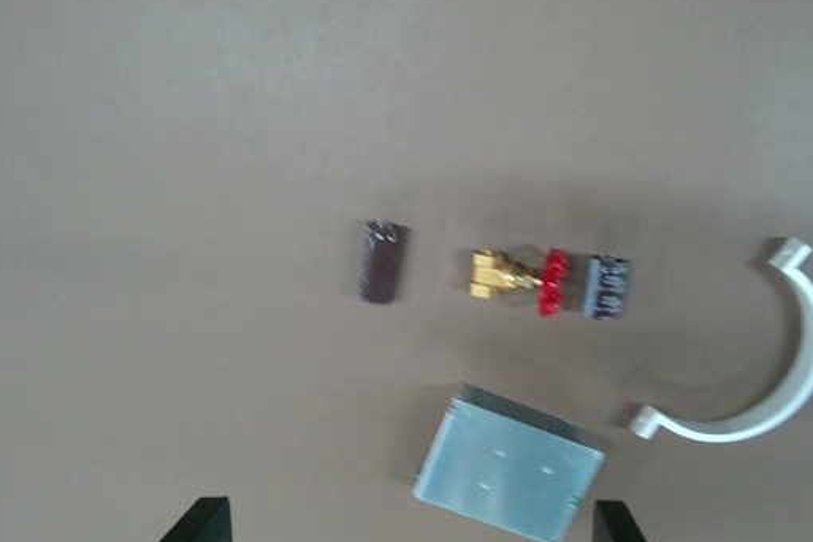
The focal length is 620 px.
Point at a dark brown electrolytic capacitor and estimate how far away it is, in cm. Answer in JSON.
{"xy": [384, 238], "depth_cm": 47.3}
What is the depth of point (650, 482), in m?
0.548
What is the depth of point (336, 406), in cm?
53.9
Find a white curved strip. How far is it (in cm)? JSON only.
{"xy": [791, 393], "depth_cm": 50.1}
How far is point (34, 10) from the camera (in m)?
0.459
